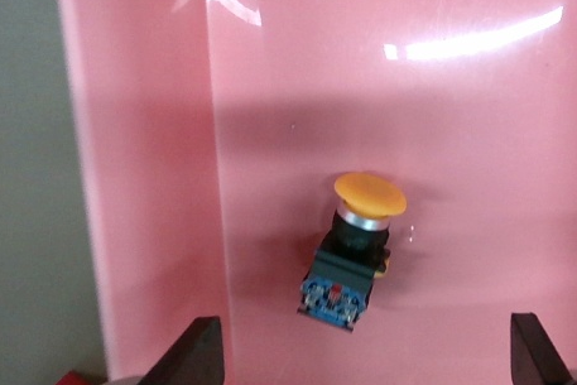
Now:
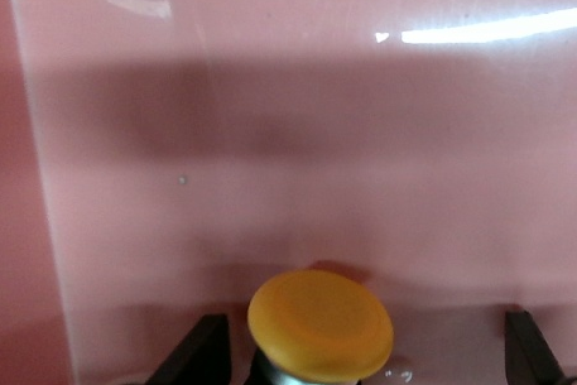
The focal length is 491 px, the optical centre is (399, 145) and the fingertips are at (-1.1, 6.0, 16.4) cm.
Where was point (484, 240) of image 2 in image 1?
[454, 159]
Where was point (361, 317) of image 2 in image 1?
[390, 190]
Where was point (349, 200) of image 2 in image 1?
[383, 138]
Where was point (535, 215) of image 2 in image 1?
[481, 145]
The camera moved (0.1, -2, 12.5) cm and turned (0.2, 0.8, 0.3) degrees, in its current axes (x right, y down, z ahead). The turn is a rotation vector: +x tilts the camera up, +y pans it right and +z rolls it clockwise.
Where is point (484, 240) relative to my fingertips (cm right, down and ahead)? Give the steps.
Same point in image 1: (454, 159)
Lens distortion: small
With the camera's turn undone = (454, 159) rotated by (-0.2, -0.8, -0.3) degrees = (447, 160)
Parallax in y = 160 - 240 = -80 px
Pixels from centre = 160 - 145 = 15 px
Depth = (focal length * move down - pixels from centre * move ahead) / parallax = (491 * (-2) - 15 * 12.5) / (-80) = (-982 - 187.5) / (-80) = -1169.5 / (-80) = 14.6 cm
Right of the camera = (x - centre x) * depth / focal length = (484 - 399) * 14.6 / 491 = 2.5 cm
Down from the camera = (y - centre y) * depth / focal length = (240 - 145) * 14.6 / 491 = 2.8 cm
From the fingertips = (right, down, depth) - fingertips = (2.5, 2.8, 14.6) - (-1.1, 6.0, 16.4) = (3.6, -3.2, -1.8) cm
Would closing now pinch that exact spot? no
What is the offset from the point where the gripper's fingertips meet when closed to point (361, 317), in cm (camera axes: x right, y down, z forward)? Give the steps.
Same point in image 1: (390, 190)
Lens distortion: small
With the camera's turn undone = (390, 190) rotated by (-0.2, -0.8, -0.3) degrees = (383, 192)
Parallax in y = 192 - 317 = -125 px
Pixels from centre = 192 - 145 = 47 px
Depth = (focal length * move down - pixels from centre * move ahead) / parallax = (491 * (-2) - 47 * 12.5) / (-125) = (-982 - 587.5) / (-125) = -1569.5 / (-125) = 12.6 cm
Right of the camera = (x - centre x) * depth / focal length = (361 - 399) * 12.6 / 491 = -1.0 cm
Down from the camera = (y - centre y) * depth / focal length = (317 - 145) * 12.6 / 491 = 4.4 cm
From the fingertips = (right, down, depth) - fingertips = (-1.0, 4.4, 12.6) - (-1.1, 6.0, 16.4) = (0.1, -1.6, -3.8) cm
Would closing now pinch that exact spot? no
